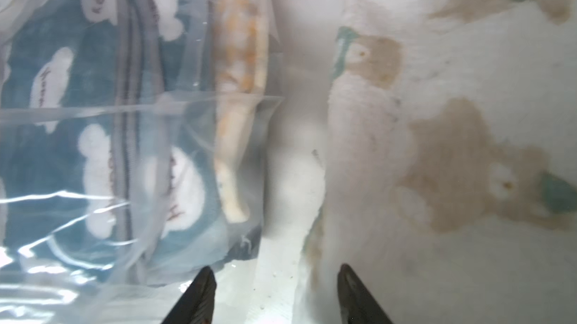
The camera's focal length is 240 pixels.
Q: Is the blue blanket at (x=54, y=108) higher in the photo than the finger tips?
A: Yes
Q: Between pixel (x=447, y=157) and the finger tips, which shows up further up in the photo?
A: Pixel (x=447, y=157)
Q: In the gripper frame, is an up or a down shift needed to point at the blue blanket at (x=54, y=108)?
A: Up
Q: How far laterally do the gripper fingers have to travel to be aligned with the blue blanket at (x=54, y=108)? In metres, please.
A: Left 0.183 m
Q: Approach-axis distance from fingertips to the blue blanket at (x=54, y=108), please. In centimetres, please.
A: ~12.4 cm
